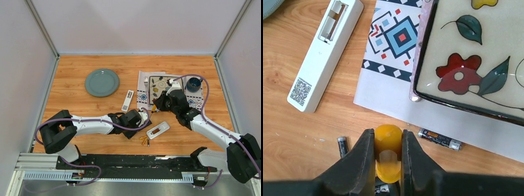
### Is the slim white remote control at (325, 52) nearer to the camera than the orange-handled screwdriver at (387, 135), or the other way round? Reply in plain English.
Should be the orange-handled screwdriver.

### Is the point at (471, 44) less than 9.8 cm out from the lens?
No.

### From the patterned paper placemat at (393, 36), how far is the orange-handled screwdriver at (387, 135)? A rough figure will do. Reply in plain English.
Looks like 17 cm.

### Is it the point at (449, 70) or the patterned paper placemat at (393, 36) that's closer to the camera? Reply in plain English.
The point at (449, 70) is closest.

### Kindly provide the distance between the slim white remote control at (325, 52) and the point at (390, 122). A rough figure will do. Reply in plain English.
That's roughly 11 cm.

